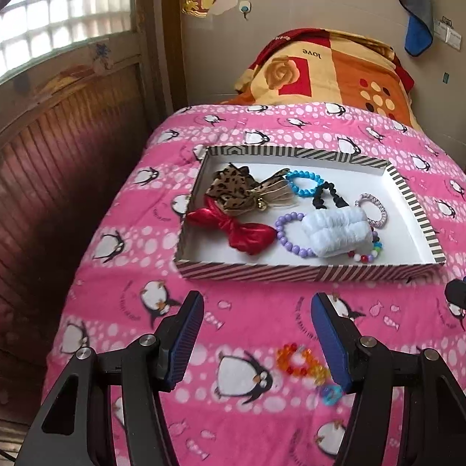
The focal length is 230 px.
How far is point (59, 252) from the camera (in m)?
0.311
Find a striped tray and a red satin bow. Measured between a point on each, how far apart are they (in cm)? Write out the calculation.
Striped tray: pixel (190, 268), depth: about 22.3 cm
Red satin bow: pixel (250, 238), depth: about 25.9 cm
Gap across the image: about 6.7 cm
Depth gap = 25.9 - 22.3 = 3.6 cm
Straight-line distance = sqrt(gap across the image^2 + depth gap^2) = sqrt(6.7^2 + 3.6^2) = 7.6 cm
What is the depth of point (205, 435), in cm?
14.5
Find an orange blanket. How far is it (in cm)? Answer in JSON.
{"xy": [305, 64], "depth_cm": 49.2}
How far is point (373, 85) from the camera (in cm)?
49.5
